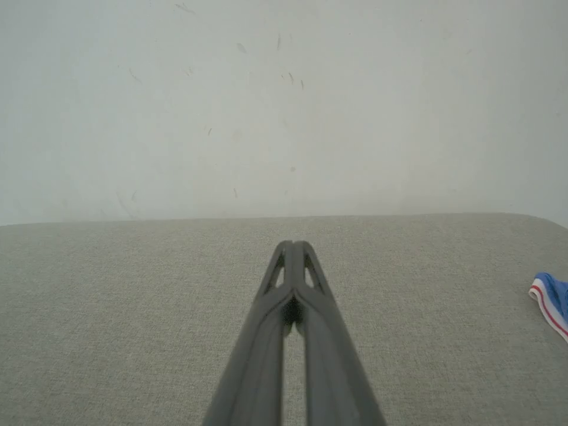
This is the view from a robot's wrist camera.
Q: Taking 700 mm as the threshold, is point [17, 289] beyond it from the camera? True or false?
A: False.
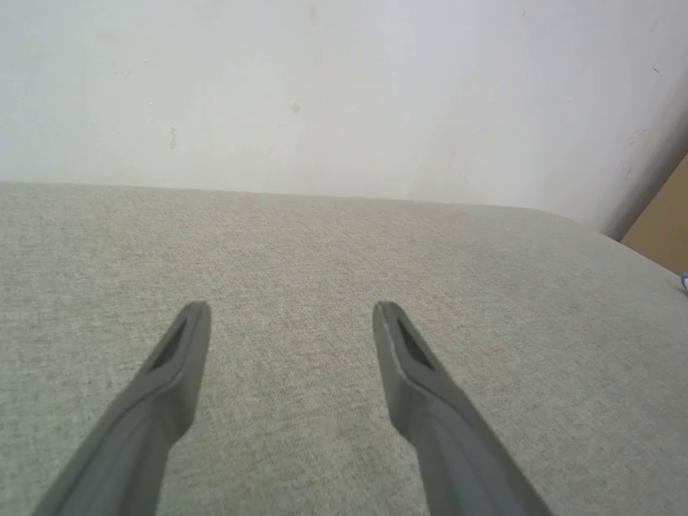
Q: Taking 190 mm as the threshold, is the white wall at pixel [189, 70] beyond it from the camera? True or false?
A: True.
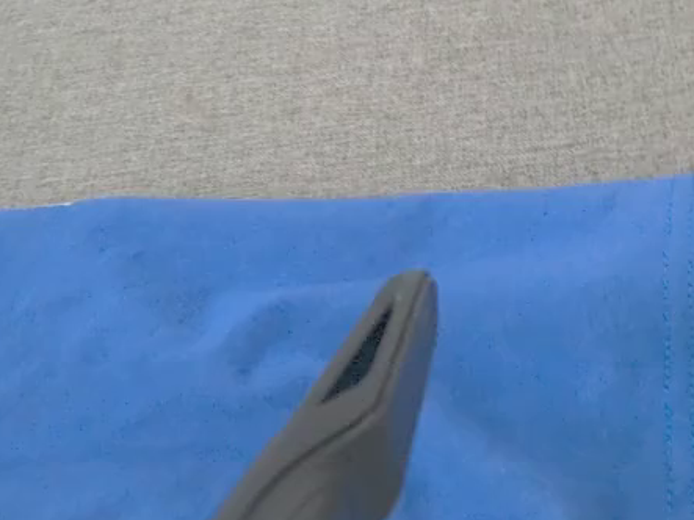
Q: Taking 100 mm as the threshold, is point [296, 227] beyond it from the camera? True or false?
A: True.
